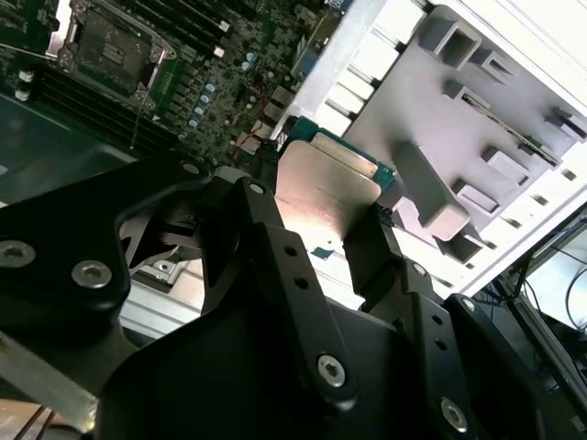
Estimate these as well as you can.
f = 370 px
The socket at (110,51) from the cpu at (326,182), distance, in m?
That's roughly 0.301 m.
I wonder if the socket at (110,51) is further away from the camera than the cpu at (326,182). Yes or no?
Yes.
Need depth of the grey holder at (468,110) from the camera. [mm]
374 mm from the camera.
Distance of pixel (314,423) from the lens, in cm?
6.0 cm from the camera.
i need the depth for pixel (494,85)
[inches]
About 14.2 in.
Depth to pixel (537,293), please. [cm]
145.3 cm or so.
